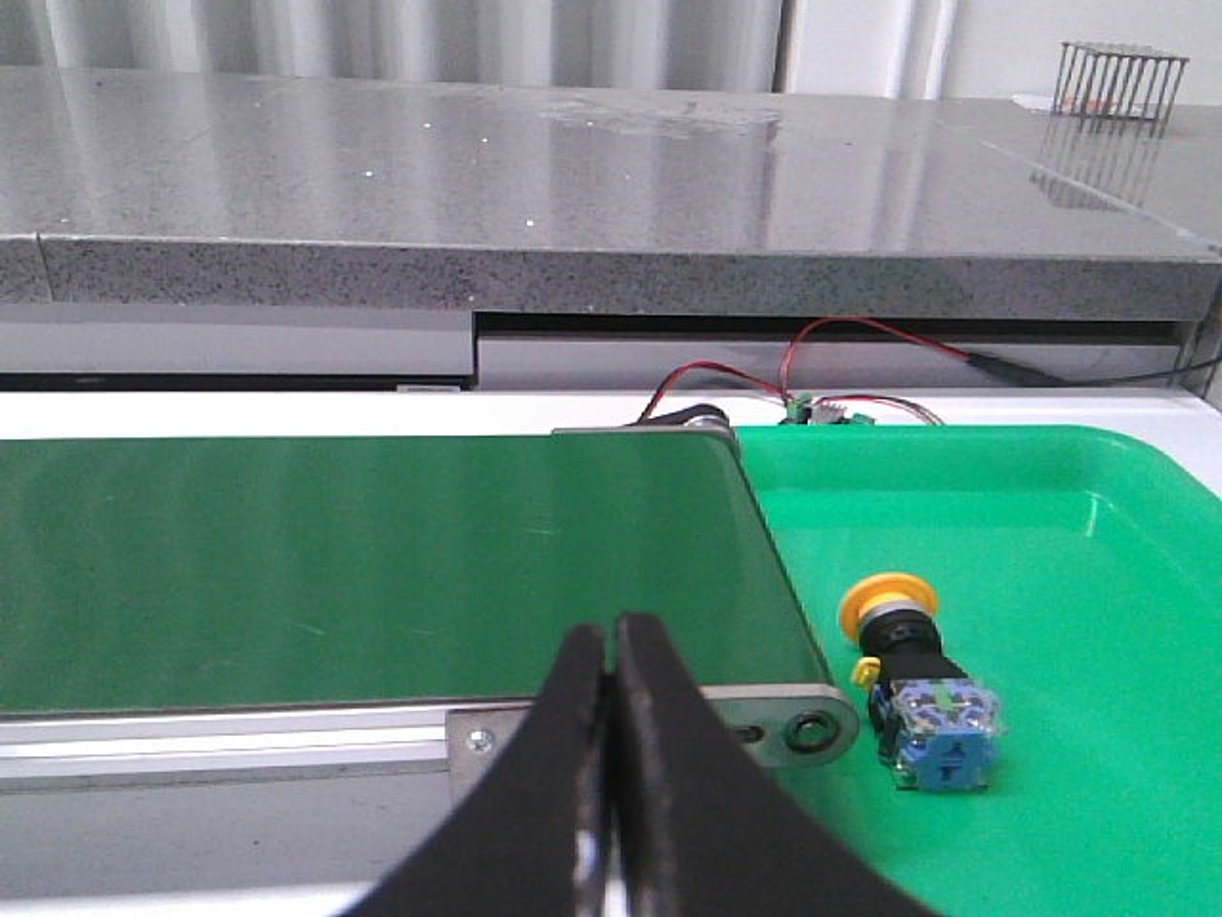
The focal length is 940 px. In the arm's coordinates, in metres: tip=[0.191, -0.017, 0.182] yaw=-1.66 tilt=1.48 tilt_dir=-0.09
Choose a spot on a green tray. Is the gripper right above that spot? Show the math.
Green tray: at (1089, 518)
Going straight down, the gripper lands: below the picture
Error right in the picture ≈ 0.233 m
Error up in the picture ≈ 0.317 m
Picture right, in the arm's axes = (cos(yaw), sin(yaw)) = (cos(-1.66), sin(-1.66)) = (-0.089, -0.996)
Picture up, in the arm's axes = (-sin(yaw), cos(yaw)) = (0.996, -0.089)
Move = error right · picture right + error up · picture up = 0.233 · (-0.089, -0.996) + 0.317 · (0.996, -0.089) = (0.295, -0.260) m
New position = tip + move = (0.191, -0.017) + (0.295, -0.260) = (0.486, -0.277) m
Distance to move = √(0.295² + (-0.260)²) = 0.393 m
Lined up (within 0.02 m)? 0.393 ≥ 0.02, so no
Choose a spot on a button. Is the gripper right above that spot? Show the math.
Button: at (917, 684)
Going straight down, the gripper lands: below the picture
Error right in the picture ≈ 0.100 m
Error up in the picture ≈ 0.163 m
Picture right, in the arm's axes = (cos(yaw), sin(yaw)) = (cos(-1.66), sin(-1.66)) = (-0.089, -0.996)
Picture up, in the arm's axes = (-sin(yaw), cos(yaw)) = (0.996, -0.089)
Move = error right · picture right + error up · picture up = 0.100 · (-0.089, -0.996) + 0.163 · (0.996, -0.089) = (0.153, -0.114) m
New position = tip + move = (0.191, -0.017) + (0.153, -0.114) = (0.344, -0.131) m
Distance to move = √(0.153² + (-0.114)²) = 0.191 m
Lined up (within 0.02 m)? 0.191 ≥ 0.02, so no
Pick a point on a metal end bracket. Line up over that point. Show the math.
Metal end bracket: at (764, 726)
Going straight down, the gripper lands: below the picture
Error right in the picture ≈ 0.039 m
Error up in the picture ≈ 0.112 m
Picture right, in the arm's axes = (cos(yaw), sin(yaw)) = (cos(-1.66), sin(-1.66)) = (-0.089, -0.996)
Picture up, in the arm's axes = (-sin(yaw), cos(yaw)) = (0.996, -0.089)
Move = error right · picture right + error up · picture up = 0.039 · (-0.089, -0.996) + 0.112 · (0.996, -0.089) = (0.108, -0.049) m
New position = tip + move = (0.191, -0.017) + (0.108, -0.049) = (0.299, -0.066) m
Distance to move = √(0.108² + (-0.049)²) = 0.119 m
Lined up to begin with (within 0.02 m)? 0.119 ≥ 0.02, so no
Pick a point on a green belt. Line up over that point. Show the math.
Green belt: at (365, 562)
Going straight down, the gripper lands: below the picture
Error right in the picture ≈ -0.084 m
Error up in the picture ≈ 0.169 m
Picture right, in the arm's axes = (cos(yaw), sin(yaw)) = (cos(-1.66), sin(-1.66)) = (-0.089, -0.996)
Picture up, in the arm's axes = (-sin(yaw), cos(yaw)) = (0.996, -0.089)
Move = error right · picture right + error up · picture up = -0.084 · (-0.089, -0.996) + 0.169 · (0.996, -0.089) = (0.176, 0.069) m
New position = tip + move = (0.191, -0.017) + (0.176, 0.069) = (0.367, 0.052) m
Distance to move = √(0.176² + 0.069²) = 0.189 m
Lined up to begin with (within 0.02 m)? 0.189 ≥ 0.02, so no
